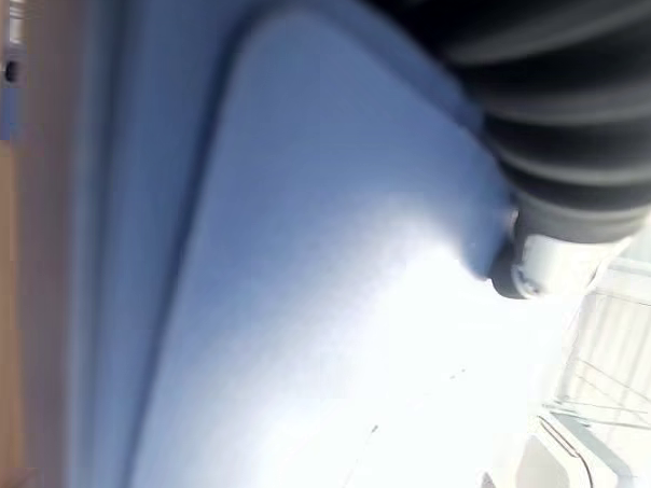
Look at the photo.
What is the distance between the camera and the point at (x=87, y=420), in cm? 7.8 centimeters.
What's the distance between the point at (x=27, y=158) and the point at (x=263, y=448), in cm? 10.3 centimeters.
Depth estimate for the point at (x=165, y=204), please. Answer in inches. 2.8 inches.
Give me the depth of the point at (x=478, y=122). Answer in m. 0.121 meters.
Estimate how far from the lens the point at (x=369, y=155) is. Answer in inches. 3.4 inches.
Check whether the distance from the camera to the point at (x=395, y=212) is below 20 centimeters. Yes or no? Yes.
